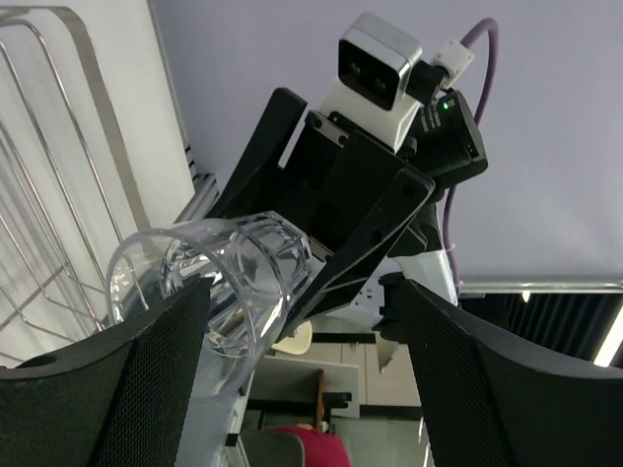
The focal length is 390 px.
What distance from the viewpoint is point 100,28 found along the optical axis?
46.1 cm

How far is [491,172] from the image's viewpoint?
76.4 centimetres

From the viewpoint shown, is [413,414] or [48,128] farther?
[413,414]

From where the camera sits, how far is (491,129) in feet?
2.361

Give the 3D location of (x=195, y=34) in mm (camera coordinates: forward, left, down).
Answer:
(687, 207, -355)

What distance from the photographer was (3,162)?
32.3 cm

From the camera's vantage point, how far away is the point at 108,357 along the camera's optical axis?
7.2 cm

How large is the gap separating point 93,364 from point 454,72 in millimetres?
218

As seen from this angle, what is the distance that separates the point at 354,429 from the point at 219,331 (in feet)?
16.029

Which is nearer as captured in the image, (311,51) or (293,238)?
(293,238)

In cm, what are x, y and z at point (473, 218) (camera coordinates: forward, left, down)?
(82.7, -34.7, -3.3)

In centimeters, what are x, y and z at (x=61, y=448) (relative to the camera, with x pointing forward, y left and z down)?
(6.1, 4.0, 3.4)

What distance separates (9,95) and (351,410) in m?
3.819

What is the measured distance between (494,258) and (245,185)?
792mm

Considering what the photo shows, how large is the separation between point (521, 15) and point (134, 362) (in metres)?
0.755

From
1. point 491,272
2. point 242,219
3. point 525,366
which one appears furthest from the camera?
point 491,272

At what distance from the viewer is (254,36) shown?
0.681m

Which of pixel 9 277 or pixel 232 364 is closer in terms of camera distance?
pixel 232 364

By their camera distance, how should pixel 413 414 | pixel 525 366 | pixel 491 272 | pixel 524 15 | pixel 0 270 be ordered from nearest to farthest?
1. pixel 525 366
2. pixel 0 270
3. pixel 524 15
4. pixel 491 272
5. pixel 413 414

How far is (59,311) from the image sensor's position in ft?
1.260

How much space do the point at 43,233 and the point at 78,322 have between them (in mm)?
104

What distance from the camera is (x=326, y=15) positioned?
0.652m

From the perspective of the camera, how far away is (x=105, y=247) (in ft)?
1.511
